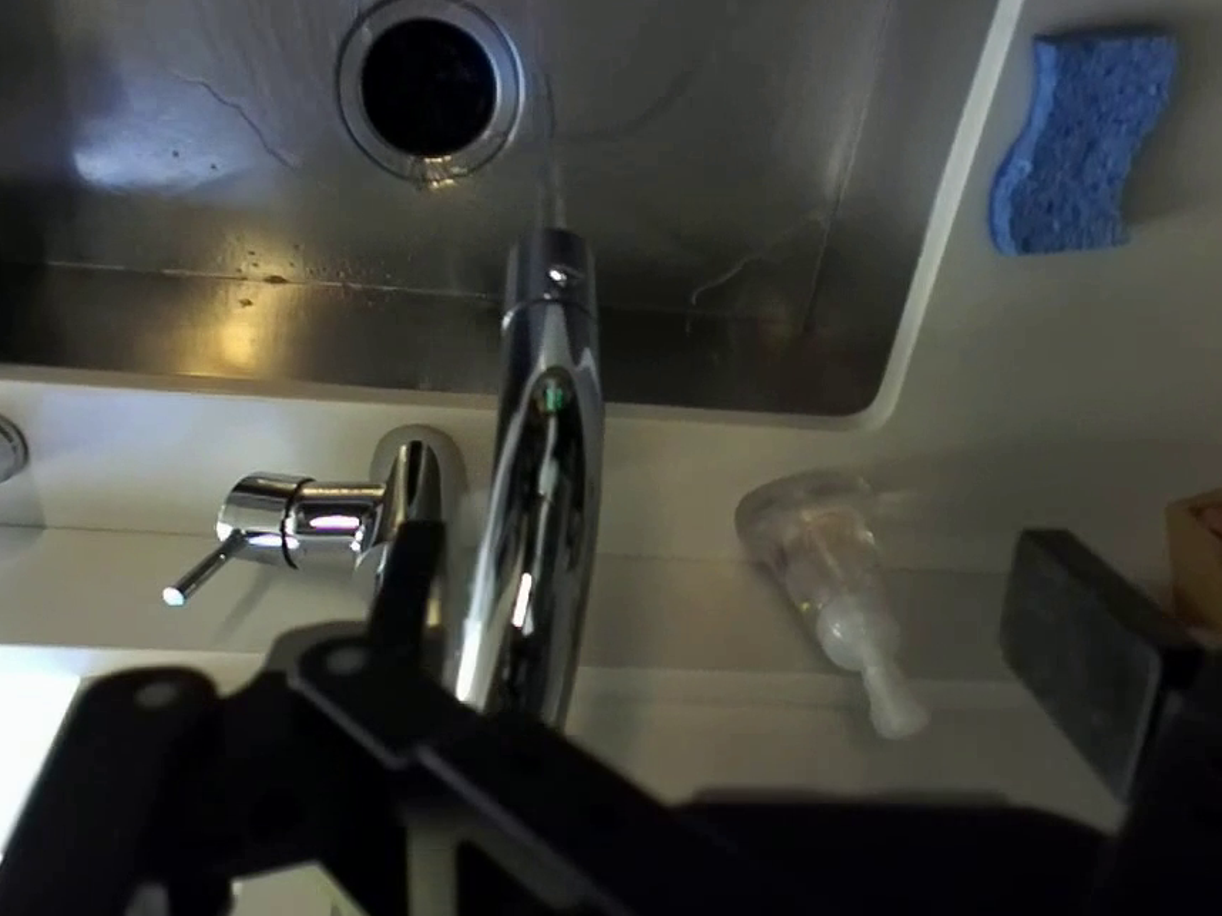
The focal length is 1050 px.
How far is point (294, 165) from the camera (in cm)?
69.5
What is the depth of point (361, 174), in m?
0.701
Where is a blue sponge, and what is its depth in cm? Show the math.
Location: (1085, 146)
Opposite edges: (1023, 122), (1138, 156)
Span in pixels = √((1138 - 1023)² + (156 - 122)²) = 120 px
Physical span ≈ 6.3 cm
Depth = focal length × physical span / span in pixels = 1050 × 6.3 / 120 = 55.1 cm
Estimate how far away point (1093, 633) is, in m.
0.136
